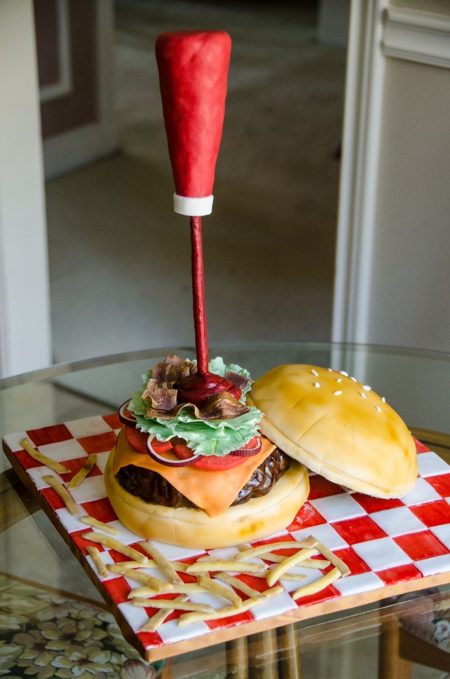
Is the breadth of the fondant hamburger at (200, 461) smaller than 0.3ft? True or false? Answer: False.
what is distance of the fondant french fry at (230, 609) to the camera
Tell me briefly. Answer: Its depth is about 3.8ft.
Guess how far the bottom bun at (205, 525) is from the lens. Tell me briefly. Answer: The bottom bun at (205, 525) sits about 4.1ft away.
longest dimension the gravity-defying hamburger cake at (214, 406)
Tell me briefly. Answer: About 1.6ft, I think.
Report the point-to-point distance between the gravity-defying hamburger cake at (214, 406) and the bottom bun at (205, 525). Tell me briefly. Answer: Roughly 0.4ft in a straight line.
What's the spatial distance between the fondant french fry at (230, 609) and the burger patty at (176, 500)? Tell me briefly. Answer: Estimated: 0.4ft.
